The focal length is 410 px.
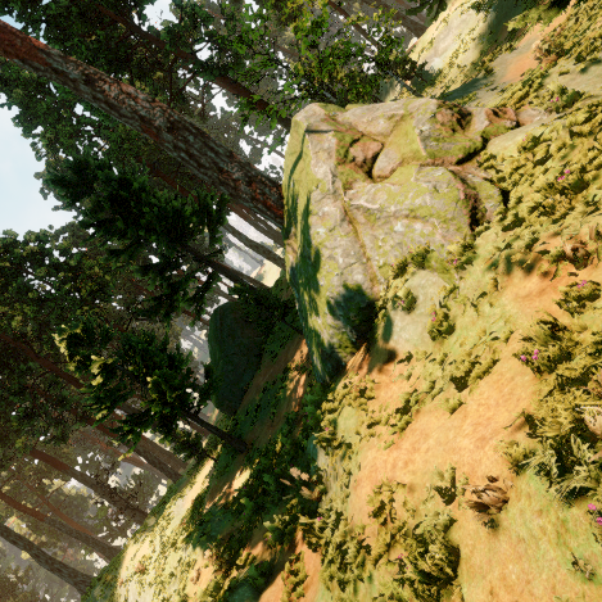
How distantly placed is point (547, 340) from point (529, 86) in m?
7.78

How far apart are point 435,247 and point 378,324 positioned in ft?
6.54

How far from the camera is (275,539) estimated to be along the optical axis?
9.94 metres

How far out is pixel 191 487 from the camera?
89.1ft

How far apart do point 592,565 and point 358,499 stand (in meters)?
3.67

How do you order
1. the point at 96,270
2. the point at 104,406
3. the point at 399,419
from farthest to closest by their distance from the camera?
1. the point at 96,270
2. the point at 104,406
3. the point at 399,419

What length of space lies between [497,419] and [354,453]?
3100 mm

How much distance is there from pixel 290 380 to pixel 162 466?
2825cm

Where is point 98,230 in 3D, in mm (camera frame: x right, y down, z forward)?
(-10577, -3685, 20127)

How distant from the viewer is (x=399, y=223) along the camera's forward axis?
843cm

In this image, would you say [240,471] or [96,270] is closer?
[240,471]

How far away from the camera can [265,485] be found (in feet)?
38.9

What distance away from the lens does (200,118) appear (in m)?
48.3

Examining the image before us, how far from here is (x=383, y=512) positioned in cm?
584

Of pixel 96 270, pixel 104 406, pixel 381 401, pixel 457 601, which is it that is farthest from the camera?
pixel 96 270

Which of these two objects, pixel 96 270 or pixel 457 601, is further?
pixel 96 270

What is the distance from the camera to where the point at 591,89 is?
8.62 m

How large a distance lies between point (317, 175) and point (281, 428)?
346 inches

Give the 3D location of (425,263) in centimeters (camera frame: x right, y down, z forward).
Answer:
(226, -72, 785)

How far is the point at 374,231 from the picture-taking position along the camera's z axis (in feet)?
30.3

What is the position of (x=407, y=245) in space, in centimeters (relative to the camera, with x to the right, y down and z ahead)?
(205, -112, 827)

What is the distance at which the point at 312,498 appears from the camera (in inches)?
347

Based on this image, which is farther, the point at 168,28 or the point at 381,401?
the point at 168,28
